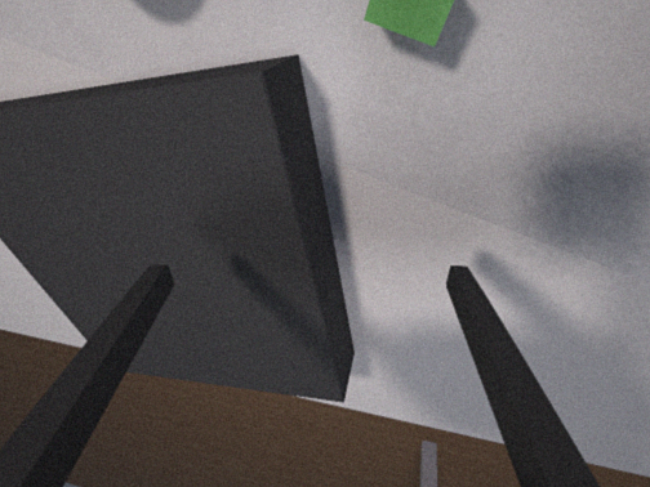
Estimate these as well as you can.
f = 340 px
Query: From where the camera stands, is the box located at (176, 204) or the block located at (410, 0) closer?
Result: block
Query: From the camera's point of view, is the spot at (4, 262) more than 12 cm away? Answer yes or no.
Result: Yes.
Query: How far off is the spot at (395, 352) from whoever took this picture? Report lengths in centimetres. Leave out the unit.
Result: 23.8
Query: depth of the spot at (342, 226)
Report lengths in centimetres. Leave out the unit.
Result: 18.6
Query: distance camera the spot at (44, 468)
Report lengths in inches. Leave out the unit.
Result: 2.9
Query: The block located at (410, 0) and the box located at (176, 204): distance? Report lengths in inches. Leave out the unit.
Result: 4.7
